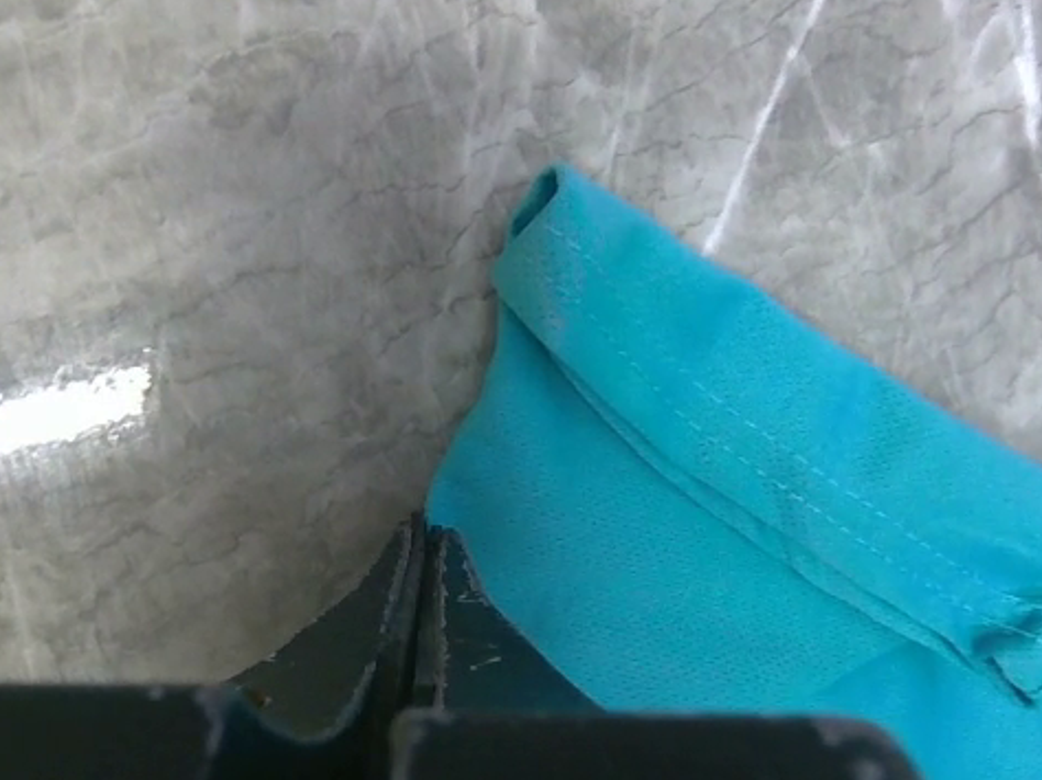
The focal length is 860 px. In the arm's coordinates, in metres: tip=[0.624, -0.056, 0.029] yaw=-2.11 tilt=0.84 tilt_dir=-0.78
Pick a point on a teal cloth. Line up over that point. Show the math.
Teal cloth: at (704, 504)
Going straight down, the gripper lands at: (422, 537)
Offset right in the image: about 0.055 m
Offset up in the image: about 0.005 m
Image right, in the arm's axes = (cos(yaw), sin(yaw)) = (cos(-2.11), sin(-2.11)) = (-0.513, -0.858)
Image up, in the arm's axes = (-sin(yaw), cos(yaw)) = (0.858, -0.513)
Move = offset right * image right + offset up * image up = 0.055 * (-0.513, -0.858) + 0.005 * (0.858, -0.513) = (-0.024, -0.050) m
New position = tip + move = (0.624, -0.056) + (-0.024, -0.050) = (0.600, -0.106) m
Length of the move = sqrt((-0.024)^2 + (-0.050)^2) = 0.055 m
Lined up to begin with (within 0.02 m)? 0.055 >= 0.02, so no
